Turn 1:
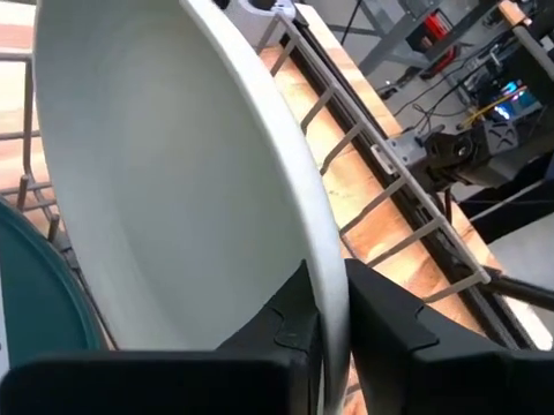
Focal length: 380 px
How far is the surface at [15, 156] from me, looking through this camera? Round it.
29 centimeters
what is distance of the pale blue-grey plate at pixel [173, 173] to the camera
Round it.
16 centimeters
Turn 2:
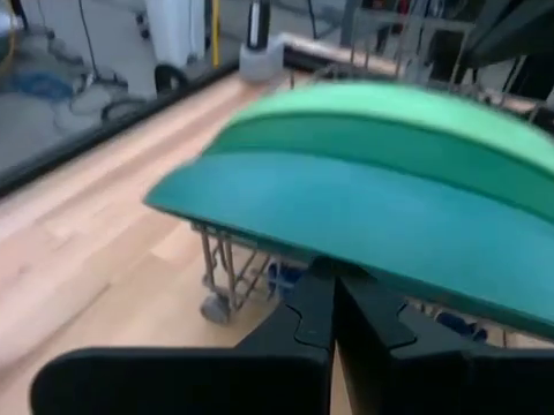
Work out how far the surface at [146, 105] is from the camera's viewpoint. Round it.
59 centimeters
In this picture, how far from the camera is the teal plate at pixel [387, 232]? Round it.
10 centimeters
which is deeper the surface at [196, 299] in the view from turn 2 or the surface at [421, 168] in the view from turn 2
The surface at [196, 299] in the view from turn 2
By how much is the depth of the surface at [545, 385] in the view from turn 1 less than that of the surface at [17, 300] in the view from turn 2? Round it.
31 centimeters
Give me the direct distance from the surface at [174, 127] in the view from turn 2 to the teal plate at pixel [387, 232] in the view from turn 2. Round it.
52 centimeters
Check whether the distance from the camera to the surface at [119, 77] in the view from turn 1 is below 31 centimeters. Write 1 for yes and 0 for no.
1
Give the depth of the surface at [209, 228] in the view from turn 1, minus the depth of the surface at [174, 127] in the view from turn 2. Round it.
-42 centimeters
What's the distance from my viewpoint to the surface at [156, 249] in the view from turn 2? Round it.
39 centimeters
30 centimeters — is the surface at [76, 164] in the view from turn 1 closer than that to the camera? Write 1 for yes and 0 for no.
1
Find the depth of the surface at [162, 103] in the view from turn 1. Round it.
15 centimeters
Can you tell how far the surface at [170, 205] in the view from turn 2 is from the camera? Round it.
13 centimeters
